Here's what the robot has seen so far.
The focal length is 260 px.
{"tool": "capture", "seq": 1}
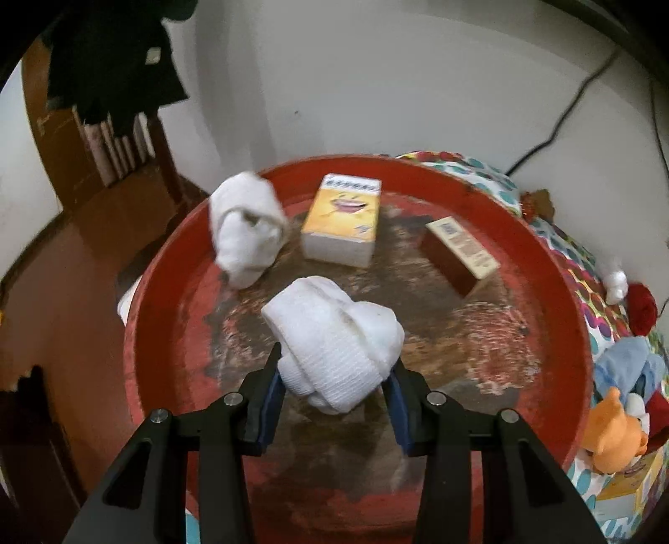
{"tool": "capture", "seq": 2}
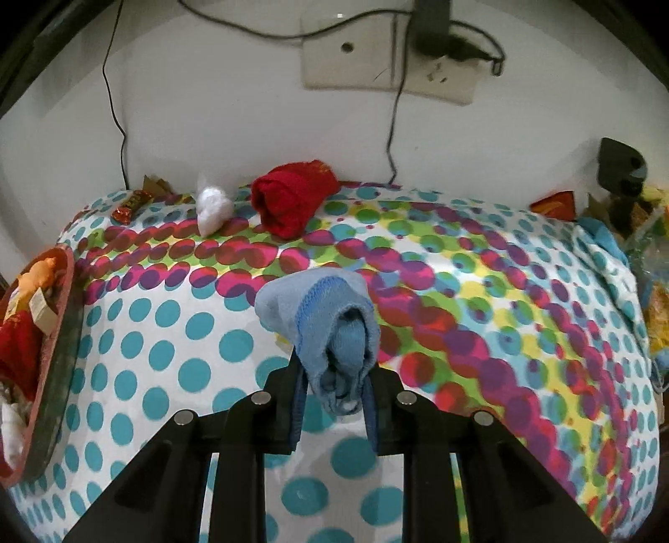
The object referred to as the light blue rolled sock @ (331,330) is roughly 5.1 cm long.
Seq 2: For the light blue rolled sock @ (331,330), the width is 3.4 cm.
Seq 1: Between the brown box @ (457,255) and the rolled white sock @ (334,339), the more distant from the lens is the brown box.
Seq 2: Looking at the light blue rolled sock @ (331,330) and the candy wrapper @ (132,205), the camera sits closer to the light blue rolled sock.
